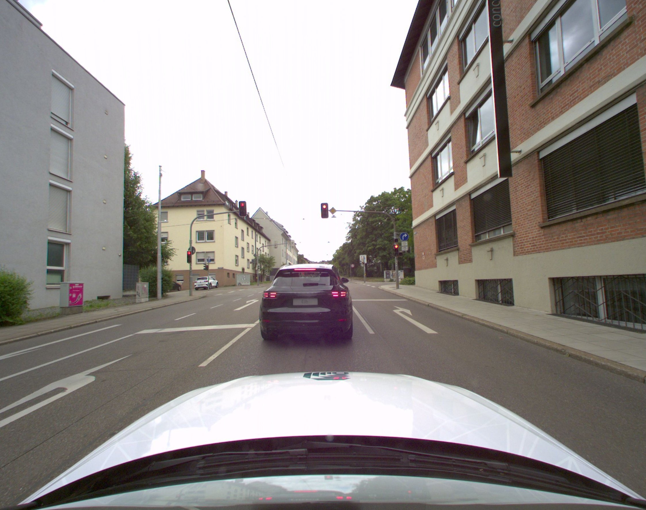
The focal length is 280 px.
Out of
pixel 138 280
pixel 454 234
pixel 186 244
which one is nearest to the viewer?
pixel 454 234

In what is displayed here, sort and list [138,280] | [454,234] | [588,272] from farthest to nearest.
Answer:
[138,280] > [454,234] > [588,272]

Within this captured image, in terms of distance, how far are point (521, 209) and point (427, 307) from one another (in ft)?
15.0

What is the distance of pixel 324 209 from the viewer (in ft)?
63.9

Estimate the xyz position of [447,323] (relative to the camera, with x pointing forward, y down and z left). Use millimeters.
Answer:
(7598, 1868, -3414)

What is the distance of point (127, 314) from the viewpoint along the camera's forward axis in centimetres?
1152

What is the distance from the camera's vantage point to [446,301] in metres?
11.5

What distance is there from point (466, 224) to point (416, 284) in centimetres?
779

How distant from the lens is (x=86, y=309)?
41.0ft

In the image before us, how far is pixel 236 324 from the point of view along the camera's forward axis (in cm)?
776

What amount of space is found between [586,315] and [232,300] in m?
15.2

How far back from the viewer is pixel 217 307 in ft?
41.9

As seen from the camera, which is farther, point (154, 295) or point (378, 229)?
point (378, 229)

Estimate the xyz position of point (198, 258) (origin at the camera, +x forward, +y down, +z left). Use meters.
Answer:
(37.60, 0.45, 16.93)

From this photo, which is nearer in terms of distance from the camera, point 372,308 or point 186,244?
point 372,308

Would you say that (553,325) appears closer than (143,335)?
Yes

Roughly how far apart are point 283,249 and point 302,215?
4663 cm

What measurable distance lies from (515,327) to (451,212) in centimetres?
916

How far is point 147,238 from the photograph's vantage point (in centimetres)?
2029

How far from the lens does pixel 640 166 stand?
18.7ft

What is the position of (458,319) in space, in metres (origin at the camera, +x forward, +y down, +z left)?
(8.31, 1.92, -4.04)

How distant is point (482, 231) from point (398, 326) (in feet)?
22.8

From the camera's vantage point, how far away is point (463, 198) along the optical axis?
12.9m
